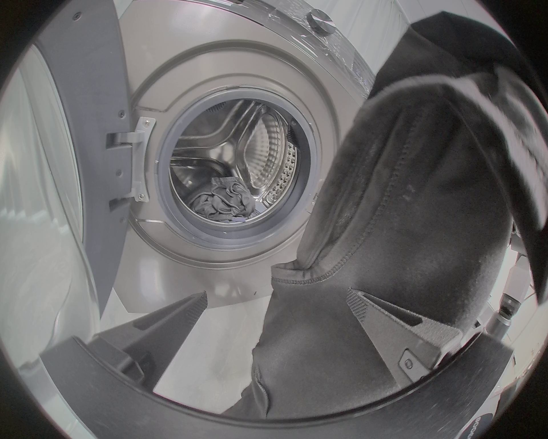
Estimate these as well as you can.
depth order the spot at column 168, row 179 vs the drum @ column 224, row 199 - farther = drum @ column 224, row 199
